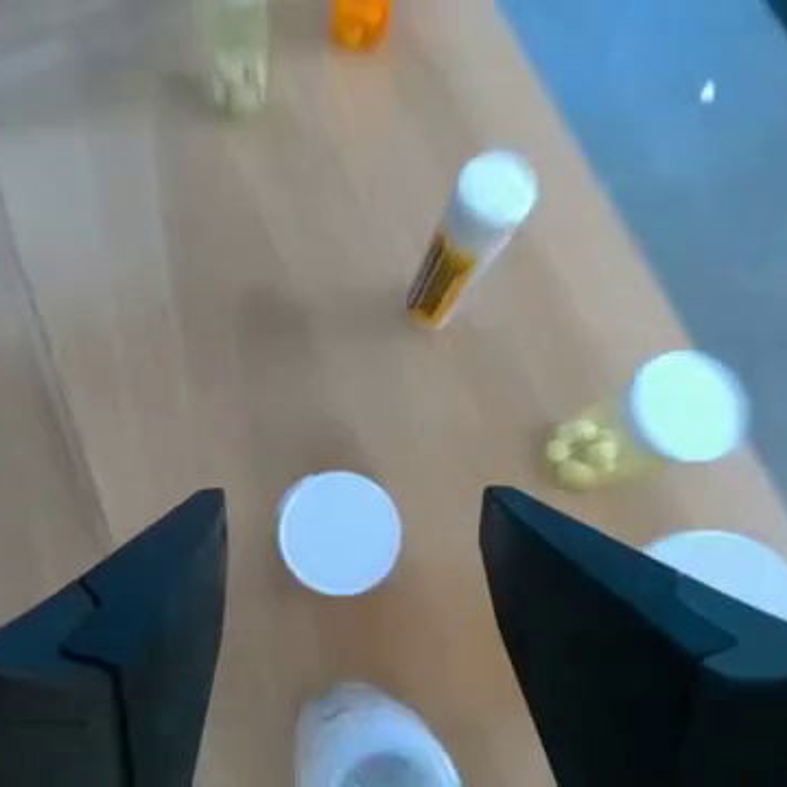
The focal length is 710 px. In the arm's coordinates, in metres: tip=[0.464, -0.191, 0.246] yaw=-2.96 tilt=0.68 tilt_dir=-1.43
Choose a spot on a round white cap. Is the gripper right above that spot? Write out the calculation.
Round white cap: at (337, 532)
Where the gripper would land: (339, 548)
Error right in the picture ~ 0.000 m
Error up in the picture ~ 0.003 m
Picture right, in the arm's axes = (cos(yaw), sin(yaw)) = (cos(-2.96), sin(-2.96)) = (-0.984, -0.181)
Picture up, in the arm's axes = (-sin(yaw), cos(yaw)) = (0.181, -0.984)
Move = error right * picture right + error up * picture up = 0.000 * (-0.984, -0.181) + 0.003 * (0.181, -0.984) = (0.001, -0.003) m
Target = tip + move = (0.464, -0.191) + (0.001, -0.003) = (0.465, -0.194) m
Length of the move = sqrt(0.001**2 + (-0.003)**2) = 0.003 m
Lined up (within 0.02 m)? 0.003 < 0.02, so yes
